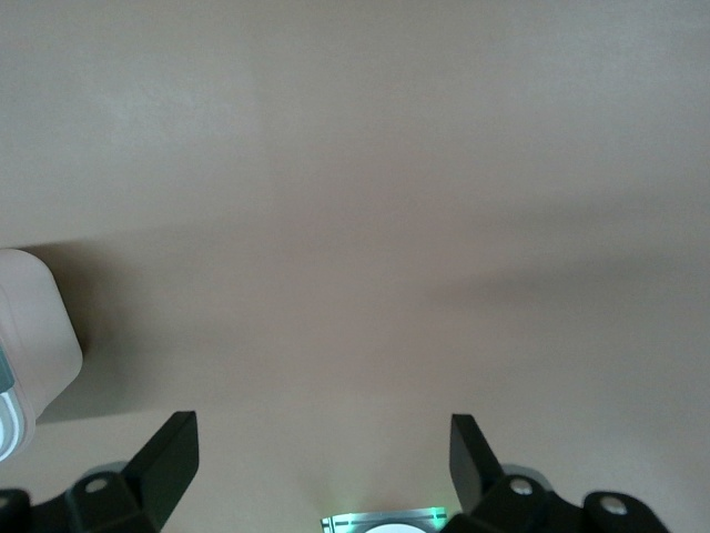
Q: The spot at pixel [571, 405] farther than the spot at pixel [371, 24] by? A rough figure will do.
A: 137 millimeters
Q: Report the depth value at the spot at pixel [440, 426]. A rough figure will do.
A: 619 millimeters
Q: Which is the more faraway one, the spot at pixel [406, 114] or the spot at pixel [488, 449]?
A: The spot at pixel [406, 114]
Q: The spot at pixel [39, 473]: more than 350 millimeters from the lens or not? Yes or no?
A: Yes
